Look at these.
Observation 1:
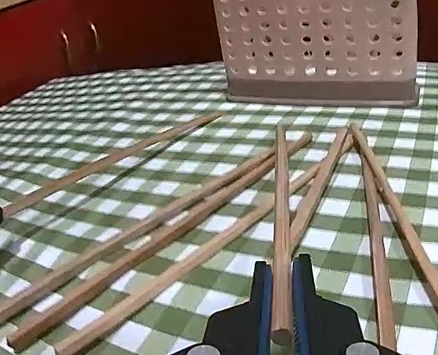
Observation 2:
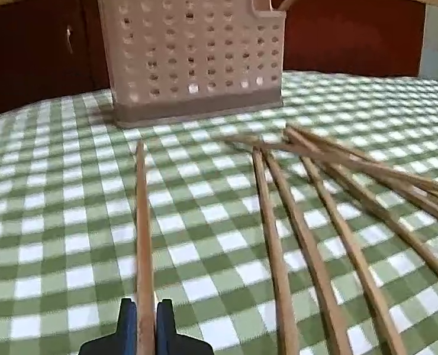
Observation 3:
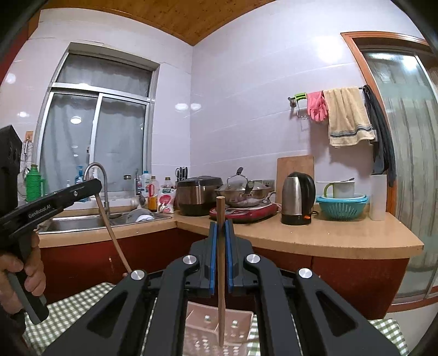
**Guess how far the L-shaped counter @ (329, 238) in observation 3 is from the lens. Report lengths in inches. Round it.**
Depth: 18 inches.

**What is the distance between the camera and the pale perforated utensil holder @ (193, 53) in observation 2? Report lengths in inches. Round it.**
Maybe 13 inches.

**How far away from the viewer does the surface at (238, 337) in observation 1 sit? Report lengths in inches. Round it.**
I'd estimate 3 inches.

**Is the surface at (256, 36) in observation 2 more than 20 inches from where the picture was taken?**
No

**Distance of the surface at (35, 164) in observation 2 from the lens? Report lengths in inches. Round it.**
I'd estimate 11 inches.

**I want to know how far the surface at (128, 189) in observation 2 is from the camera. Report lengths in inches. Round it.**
Roughly 10 inches.

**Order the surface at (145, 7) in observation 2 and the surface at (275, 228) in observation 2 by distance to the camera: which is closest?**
The surface at (275, 228) in observation 2, I think.

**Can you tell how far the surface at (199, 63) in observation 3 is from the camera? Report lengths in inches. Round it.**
The depth is 65 inches.

